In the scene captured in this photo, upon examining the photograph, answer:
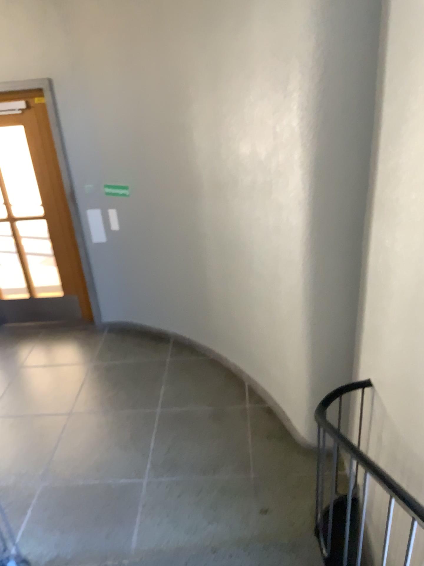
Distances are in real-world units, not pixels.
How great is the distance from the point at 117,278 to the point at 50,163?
4.20ft

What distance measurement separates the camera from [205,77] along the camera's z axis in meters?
3.28

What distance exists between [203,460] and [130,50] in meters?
3.11

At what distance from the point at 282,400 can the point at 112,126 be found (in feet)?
8.78

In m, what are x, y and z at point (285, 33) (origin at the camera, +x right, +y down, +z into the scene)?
(0.38, -1.26, 2.45)

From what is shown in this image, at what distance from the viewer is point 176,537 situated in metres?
2.82

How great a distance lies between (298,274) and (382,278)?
0.71m

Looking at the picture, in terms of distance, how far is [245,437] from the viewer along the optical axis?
11.4 ft

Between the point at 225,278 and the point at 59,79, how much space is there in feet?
7.26

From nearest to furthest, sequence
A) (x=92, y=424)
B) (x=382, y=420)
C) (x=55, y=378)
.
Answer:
1. (x=382, y=420)
2. (x=92, y=424)
3. (x=55, y=378)

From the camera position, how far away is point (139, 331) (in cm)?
491

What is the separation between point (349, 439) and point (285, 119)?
6.50ft

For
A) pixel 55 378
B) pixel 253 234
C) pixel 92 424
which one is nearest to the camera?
pixel 253 234

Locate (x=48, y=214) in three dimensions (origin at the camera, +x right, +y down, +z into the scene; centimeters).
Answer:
(-162, -62, 470)

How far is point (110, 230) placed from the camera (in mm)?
4590

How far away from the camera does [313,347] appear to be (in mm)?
3010

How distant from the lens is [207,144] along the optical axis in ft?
11.5

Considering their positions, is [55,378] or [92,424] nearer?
[92,424]

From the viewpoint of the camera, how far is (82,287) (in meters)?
4.95

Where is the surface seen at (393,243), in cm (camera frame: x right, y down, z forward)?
(83, -15, 215)

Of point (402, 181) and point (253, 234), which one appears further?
point (253, 234)

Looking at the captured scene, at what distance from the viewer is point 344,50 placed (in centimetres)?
221

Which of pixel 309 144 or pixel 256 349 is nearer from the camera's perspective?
pixel 309 144
